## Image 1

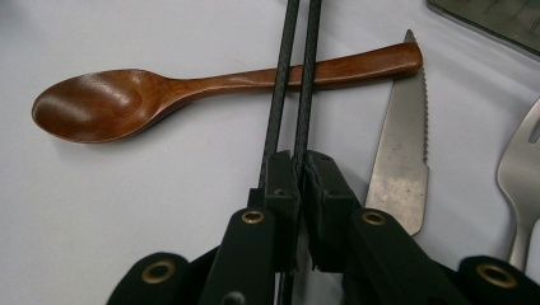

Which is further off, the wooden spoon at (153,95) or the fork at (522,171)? The wooden spoon.
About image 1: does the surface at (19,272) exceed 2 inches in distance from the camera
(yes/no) Yes.
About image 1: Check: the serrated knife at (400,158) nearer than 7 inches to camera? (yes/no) Yes.
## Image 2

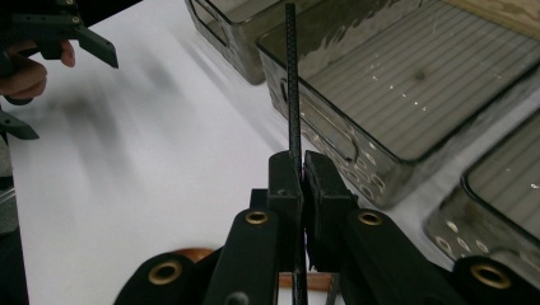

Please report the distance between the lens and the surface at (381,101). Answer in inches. Roughly 10.3 inches.
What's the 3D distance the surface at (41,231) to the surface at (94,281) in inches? Roughly 3.4 inches.
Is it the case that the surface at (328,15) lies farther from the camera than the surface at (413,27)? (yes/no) No.
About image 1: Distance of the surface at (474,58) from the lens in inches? Roughly 4.8 inches.
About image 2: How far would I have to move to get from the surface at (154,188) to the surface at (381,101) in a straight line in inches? Roughly 9.0 inches.
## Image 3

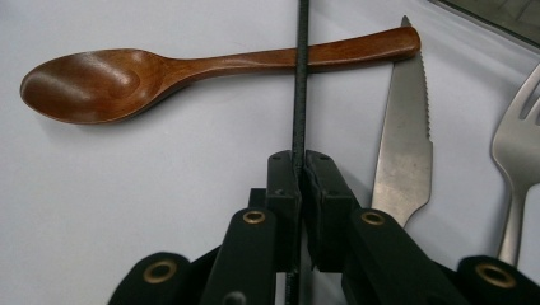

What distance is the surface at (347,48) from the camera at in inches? Roughly 5.0 inches.
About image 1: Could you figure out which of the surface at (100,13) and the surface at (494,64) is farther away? The surface at (100,13).
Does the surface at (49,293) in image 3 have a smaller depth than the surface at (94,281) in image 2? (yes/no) Yes.
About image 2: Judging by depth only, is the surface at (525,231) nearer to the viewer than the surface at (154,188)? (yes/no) Yes.
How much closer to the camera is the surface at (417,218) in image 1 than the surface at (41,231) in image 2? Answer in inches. 6.1 inches.
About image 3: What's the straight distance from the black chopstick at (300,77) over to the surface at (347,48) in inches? Roughly 1.1 inches.
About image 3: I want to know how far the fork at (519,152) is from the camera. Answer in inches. Roughly 4.2 inches.
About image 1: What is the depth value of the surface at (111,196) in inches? Roughly 5.1 inches.
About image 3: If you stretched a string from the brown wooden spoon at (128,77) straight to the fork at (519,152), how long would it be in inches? Roughly 6.7 inches.
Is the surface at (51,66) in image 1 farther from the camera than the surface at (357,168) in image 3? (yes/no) Yes.
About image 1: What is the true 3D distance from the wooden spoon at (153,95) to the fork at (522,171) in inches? Roughly 6.1 inches.
